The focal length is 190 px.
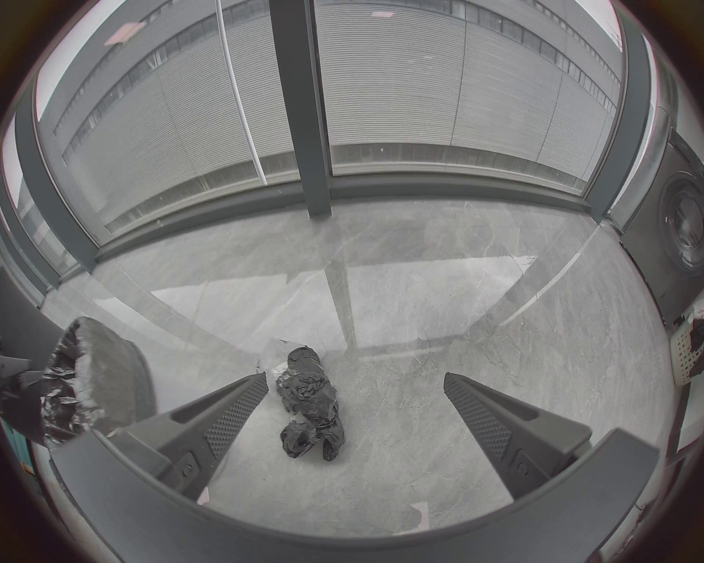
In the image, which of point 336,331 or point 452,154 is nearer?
point 336,331

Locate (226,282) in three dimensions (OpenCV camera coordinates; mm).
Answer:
(-301, -1, 404)

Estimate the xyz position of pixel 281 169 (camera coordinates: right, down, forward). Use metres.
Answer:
(-0.231, -0.371, 0.545)

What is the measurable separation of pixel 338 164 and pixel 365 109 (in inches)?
7.48

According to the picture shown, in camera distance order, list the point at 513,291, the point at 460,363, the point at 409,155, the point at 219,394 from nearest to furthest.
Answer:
1. the point at 219,394
2. the point at 460,363
3. the point at 513,291
4. the point at 409,155

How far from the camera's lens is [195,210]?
559 millimetres

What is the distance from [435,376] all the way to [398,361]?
63 millimetres

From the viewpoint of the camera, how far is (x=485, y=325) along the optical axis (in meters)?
0.302

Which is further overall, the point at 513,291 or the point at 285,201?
the point at 285,201

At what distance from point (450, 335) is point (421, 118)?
1.911ft

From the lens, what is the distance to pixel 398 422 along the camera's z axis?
0.762 feet

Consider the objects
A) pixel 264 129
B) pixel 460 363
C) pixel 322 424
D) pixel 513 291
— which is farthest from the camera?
pixel 264 129

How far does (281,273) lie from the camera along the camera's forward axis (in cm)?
40.5

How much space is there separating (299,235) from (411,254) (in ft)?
0.938

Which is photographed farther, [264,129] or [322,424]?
[264,129]

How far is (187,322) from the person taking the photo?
0.343 metres

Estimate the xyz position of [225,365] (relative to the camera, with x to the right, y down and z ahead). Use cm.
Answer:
(-23.2, 15.1, 29.0)

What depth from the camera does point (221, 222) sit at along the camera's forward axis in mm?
563

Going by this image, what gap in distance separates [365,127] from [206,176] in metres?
0.554

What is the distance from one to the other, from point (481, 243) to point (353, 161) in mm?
452

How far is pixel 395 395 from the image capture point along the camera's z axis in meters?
0.255

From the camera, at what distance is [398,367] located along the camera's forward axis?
10.97 inches

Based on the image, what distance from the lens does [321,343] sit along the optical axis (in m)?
0.310
